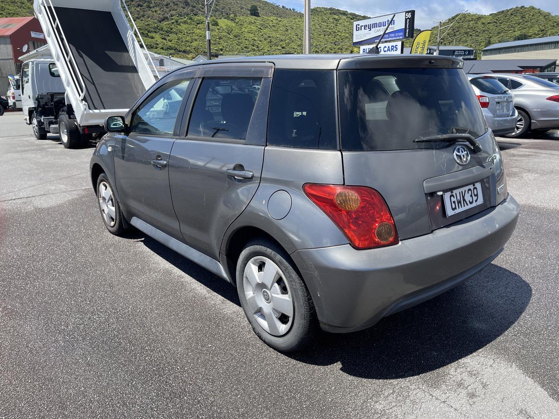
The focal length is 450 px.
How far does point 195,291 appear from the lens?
3.69 meters

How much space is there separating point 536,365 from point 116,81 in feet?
35.0

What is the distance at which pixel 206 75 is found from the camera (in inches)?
132

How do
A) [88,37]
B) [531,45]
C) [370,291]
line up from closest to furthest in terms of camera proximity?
[370,291]
[88,37]
[531,45]

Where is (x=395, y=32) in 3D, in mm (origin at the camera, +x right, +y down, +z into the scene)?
(7547, -11527, 28984)

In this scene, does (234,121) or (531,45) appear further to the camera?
(531,45)

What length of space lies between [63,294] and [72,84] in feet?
26.2

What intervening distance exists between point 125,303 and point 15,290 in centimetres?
105

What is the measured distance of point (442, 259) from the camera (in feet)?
8.09

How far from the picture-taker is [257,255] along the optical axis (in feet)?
9.07

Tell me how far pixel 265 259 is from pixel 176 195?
3.61 feet

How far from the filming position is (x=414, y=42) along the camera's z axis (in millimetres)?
22234

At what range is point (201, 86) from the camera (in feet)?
11.1

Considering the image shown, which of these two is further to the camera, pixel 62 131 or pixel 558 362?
pixel 62 131

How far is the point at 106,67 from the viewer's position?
10.9 meters

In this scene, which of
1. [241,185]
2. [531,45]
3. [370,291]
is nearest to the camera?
[370,291]

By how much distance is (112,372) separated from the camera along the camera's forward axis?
2.68 metres

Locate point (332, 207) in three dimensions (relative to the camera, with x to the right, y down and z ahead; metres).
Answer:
(0.28, -0.01, 2.33)

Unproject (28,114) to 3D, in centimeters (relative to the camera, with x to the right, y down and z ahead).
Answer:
(-839, -319, 1488)

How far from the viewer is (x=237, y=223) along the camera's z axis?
2.81m

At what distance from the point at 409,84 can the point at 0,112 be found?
31.2 meters

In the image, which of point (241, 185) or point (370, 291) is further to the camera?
point (241, 185)

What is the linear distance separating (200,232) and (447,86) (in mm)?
1951
